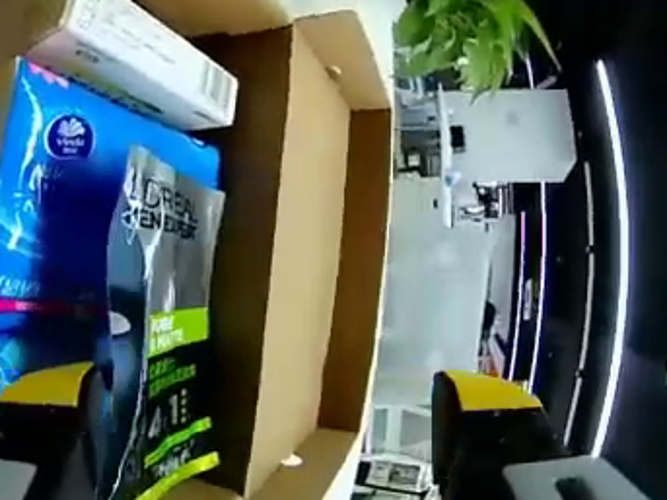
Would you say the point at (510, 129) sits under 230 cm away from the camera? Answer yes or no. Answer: No
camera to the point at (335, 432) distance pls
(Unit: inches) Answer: 13.8 in
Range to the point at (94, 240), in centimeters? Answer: 14.2 cm
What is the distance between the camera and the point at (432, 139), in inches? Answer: 144.2 in
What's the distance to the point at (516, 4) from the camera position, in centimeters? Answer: 41.7 cm
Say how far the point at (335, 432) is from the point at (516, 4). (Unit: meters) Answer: 0.520 m
